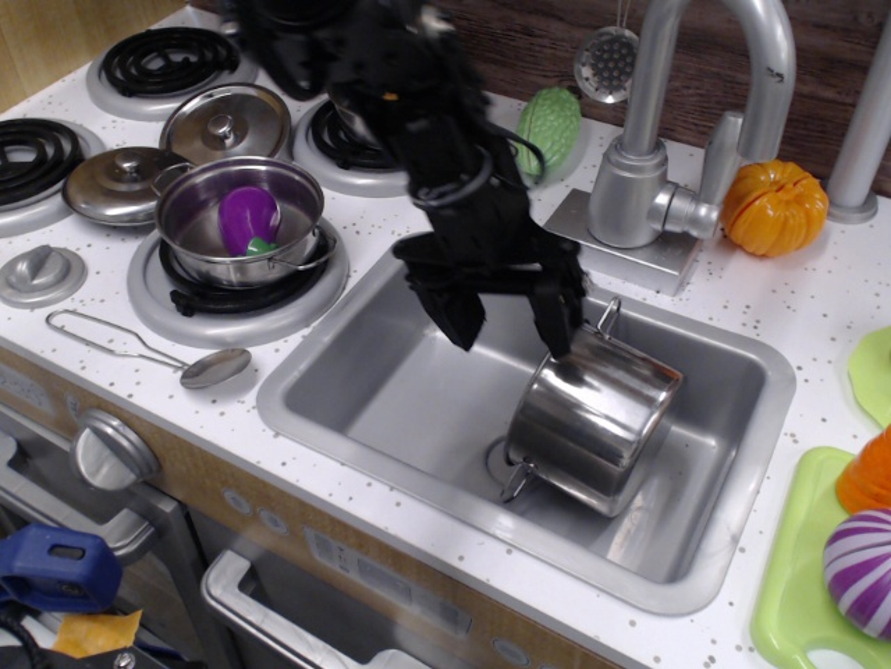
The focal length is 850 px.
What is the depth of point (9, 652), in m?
0.258
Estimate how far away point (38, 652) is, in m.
0.258
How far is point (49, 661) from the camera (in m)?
0.257
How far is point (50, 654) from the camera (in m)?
0.258
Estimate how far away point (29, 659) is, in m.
0.257
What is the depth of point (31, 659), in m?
0.257
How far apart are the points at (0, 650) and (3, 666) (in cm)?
0.6
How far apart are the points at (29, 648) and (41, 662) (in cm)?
0.6
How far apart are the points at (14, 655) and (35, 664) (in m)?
0.008
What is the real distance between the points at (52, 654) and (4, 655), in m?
0.014
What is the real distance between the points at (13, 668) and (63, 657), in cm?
1.4
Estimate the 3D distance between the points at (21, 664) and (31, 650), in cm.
0.5
